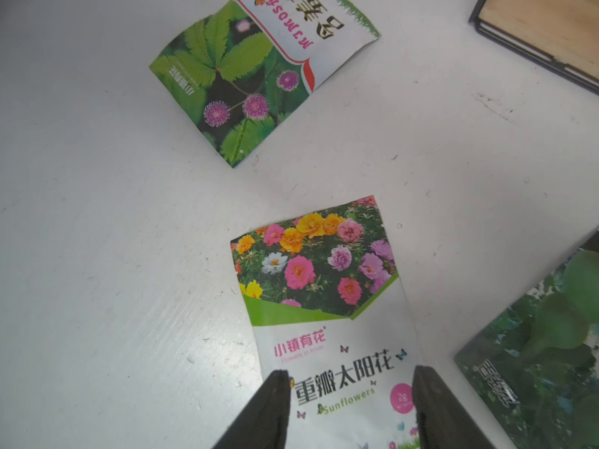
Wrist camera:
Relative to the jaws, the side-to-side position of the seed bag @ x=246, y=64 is 68mm to the left.
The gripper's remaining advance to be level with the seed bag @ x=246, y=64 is 163mm.
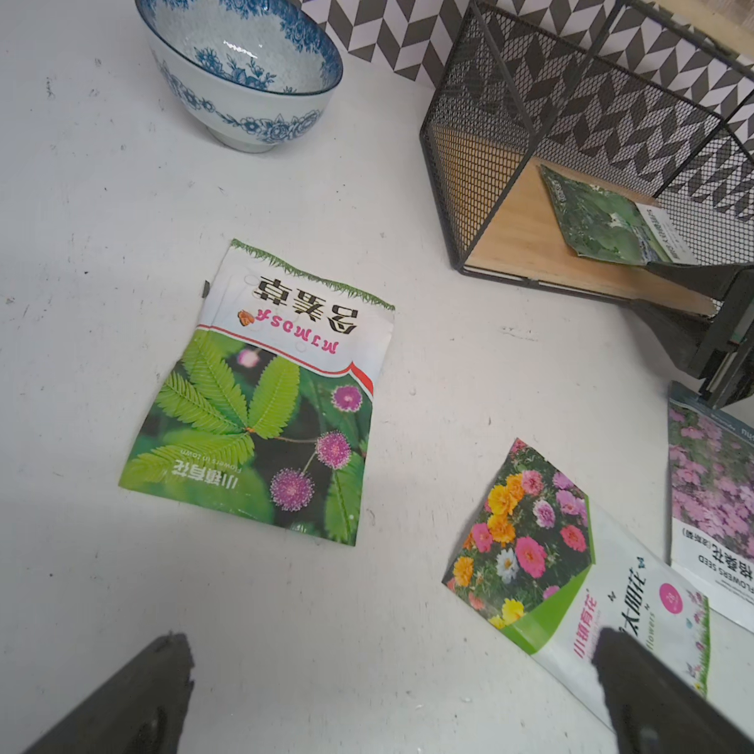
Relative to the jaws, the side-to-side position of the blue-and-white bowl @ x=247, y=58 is 81mm to the left.
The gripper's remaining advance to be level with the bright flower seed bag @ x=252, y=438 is 112mm.
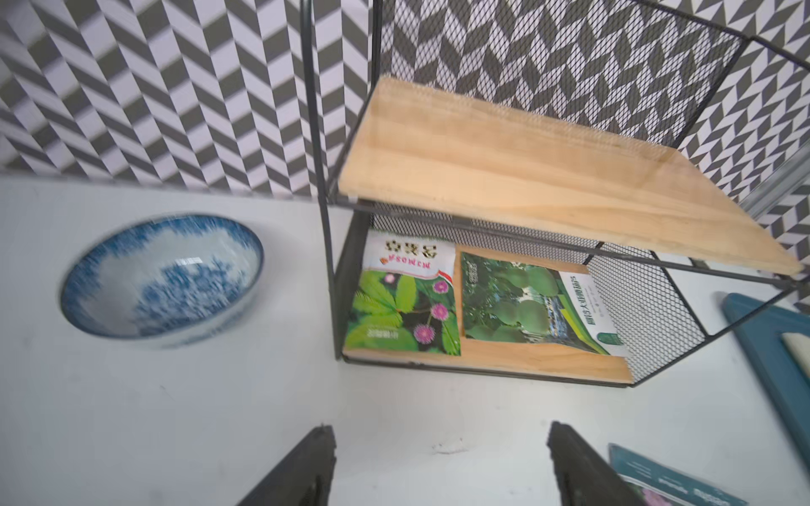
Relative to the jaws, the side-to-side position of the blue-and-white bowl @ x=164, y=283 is 218mm to the left.
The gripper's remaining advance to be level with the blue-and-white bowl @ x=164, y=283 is 145mm.
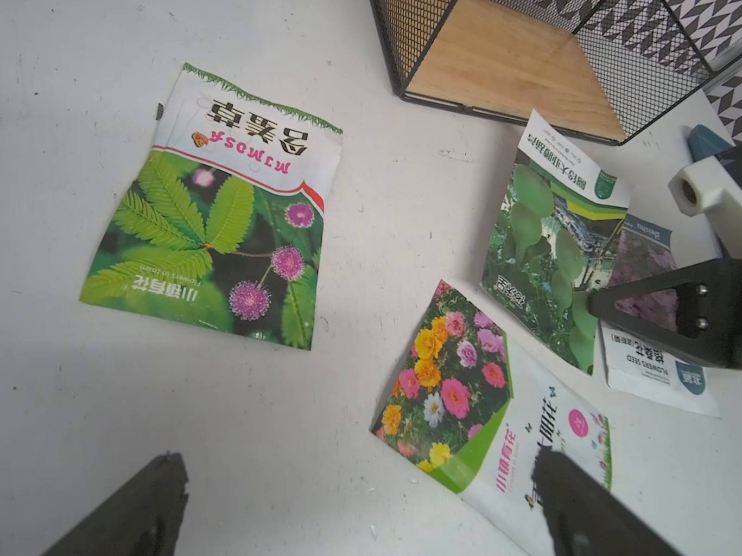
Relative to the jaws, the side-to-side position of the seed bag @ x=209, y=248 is 64mm to the left.
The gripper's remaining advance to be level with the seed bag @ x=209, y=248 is 107mm.
